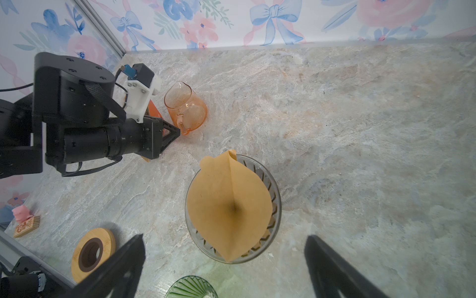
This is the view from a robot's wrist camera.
Sideways distance, fingertips to the brown paper coffee filter at (226,206)? (in millimetres) It's 3mm to the right.
In gripper-forward terms, how far away is the brown paper coffee filter at (226,206) from the tips? (in millimetres) It's 119mm.
